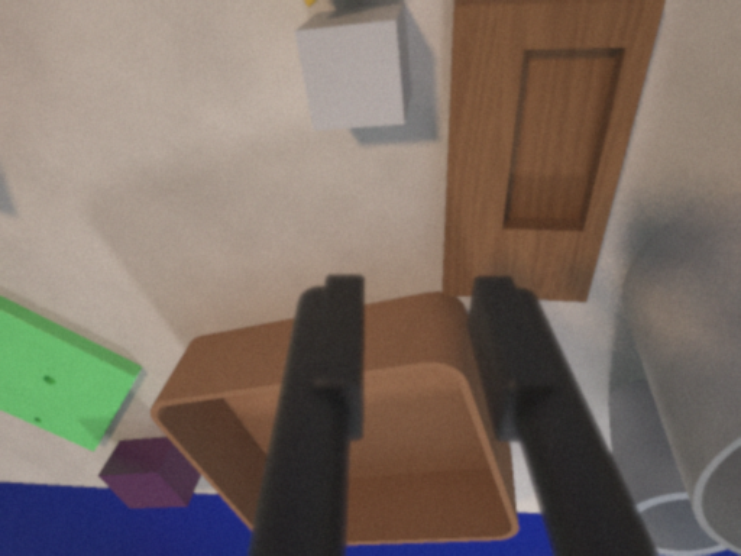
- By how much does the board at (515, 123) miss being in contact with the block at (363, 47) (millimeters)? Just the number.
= 15
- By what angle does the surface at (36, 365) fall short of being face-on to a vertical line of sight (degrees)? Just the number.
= 0
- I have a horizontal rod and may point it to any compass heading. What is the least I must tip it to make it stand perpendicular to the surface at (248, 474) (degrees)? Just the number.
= 0
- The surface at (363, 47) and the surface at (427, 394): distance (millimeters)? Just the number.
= 202
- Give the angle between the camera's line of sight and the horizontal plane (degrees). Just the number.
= 52
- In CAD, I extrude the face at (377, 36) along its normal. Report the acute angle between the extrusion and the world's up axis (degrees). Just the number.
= 0
